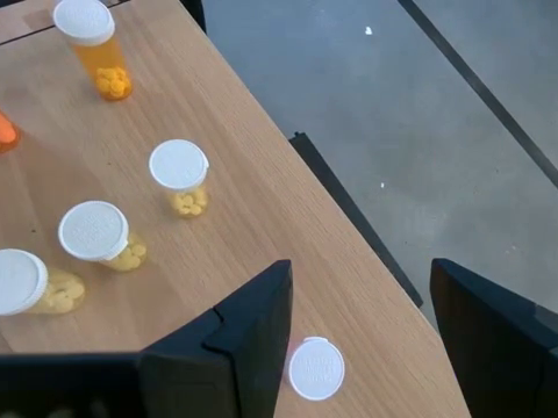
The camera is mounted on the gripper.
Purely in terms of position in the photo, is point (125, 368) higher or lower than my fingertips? Lower
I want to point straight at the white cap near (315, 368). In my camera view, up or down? Down
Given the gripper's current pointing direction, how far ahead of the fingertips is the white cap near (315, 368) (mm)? 38 millimetres
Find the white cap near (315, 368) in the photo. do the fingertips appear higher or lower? Higher
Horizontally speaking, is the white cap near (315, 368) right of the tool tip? No
